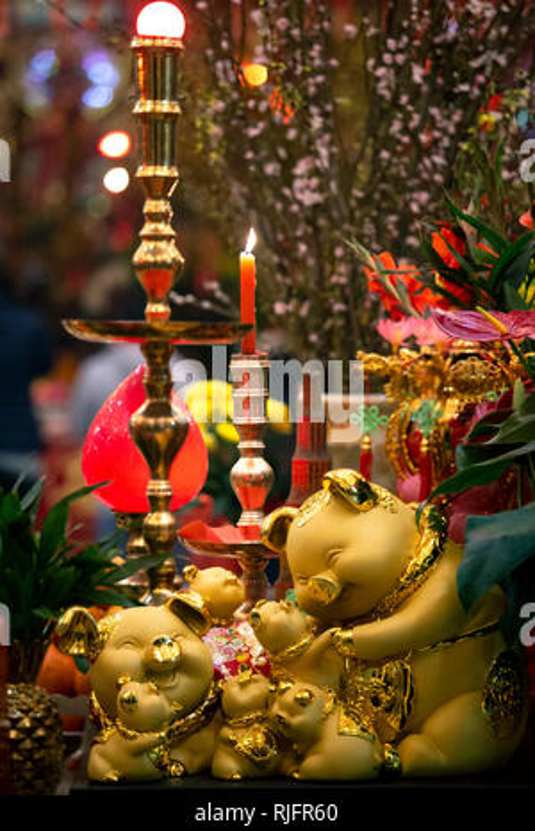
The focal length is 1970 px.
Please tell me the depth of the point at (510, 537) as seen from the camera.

1.50 meters

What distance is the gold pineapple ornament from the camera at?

1.61 meters

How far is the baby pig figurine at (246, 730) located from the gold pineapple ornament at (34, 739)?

0.18 meters

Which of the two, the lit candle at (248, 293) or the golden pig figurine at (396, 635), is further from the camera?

The lit candle

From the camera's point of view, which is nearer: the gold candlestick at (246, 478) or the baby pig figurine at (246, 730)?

The baby pig figurine

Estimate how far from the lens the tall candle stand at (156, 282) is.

1.74 meters

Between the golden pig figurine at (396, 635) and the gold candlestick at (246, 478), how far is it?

0.30 meters

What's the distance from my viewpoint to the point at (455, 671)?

1.58 meters

